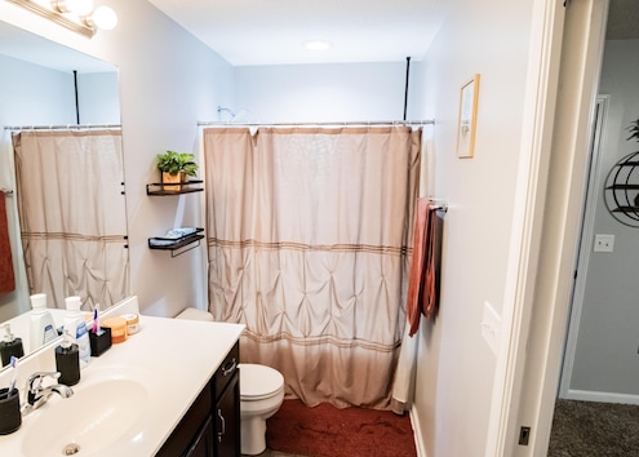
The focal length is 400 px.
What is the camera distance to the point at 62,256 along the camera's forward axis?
61.3 inches

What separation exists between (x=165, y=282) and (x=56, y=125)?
1067 millimetres

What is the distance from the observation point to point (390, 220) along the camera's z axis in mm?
2573

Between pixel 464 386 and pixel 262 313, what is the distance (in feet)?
4.94

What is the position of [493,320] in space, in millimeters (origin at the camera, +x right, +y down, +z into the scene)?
(518, 279, 1246)

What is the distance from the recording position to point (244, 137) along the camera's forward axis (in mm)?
2602

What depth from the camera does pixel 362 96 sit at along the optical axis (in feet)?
11.2

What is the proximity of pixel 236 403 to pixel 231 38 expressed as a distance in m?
2.22

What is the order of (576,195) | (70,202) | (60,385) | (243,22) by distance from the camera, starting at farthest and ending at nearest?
(243,22)
(70,202)
(60,385)
(576,195)

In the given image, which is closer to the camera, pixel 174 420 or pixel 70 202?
pixel 174 420

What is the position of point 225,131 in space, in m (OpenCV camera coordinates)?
(-0.63, -0.64, 2.62)

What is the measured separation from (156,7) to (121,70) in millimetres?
497

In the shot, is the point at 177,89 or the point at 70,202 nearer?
the point at 70,202

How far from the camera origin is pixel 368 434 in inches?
98.9

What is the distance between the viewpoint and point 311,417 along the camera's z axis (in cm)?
264

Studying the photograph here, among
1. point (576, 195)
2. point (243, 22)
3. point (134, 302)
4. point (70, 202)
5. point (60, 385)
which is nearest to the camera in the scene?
point (576, 195)

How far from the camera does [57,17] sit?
1.44 metres

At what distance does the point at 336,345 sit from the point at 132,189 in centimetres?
165

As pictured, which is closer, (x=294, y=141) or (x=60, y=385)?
(x=60, y=385)

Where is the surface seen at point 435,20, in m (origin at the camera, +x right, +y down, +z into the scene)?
(0.64, -1.16, 2.35)

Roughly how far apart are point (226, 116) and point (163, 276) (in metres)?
1.53

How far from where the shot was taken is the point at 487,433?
1.24 metres

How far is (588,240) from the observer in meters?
2.70
